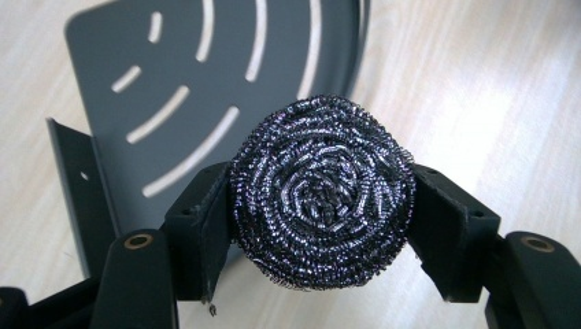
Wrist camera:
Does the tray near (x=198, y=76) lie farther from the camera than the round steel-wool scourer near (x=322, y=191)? Yes.
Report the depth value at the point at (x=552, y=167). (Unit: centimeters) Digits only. 19.6
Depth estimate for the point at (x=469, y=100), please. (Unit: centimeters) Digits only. 20.5
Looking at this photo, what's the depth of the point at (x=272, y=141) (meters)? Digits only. 0.072
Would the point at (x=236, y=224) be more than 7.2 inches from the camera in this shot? No.
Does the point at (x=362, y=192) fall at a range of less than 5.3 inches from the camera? Yes.
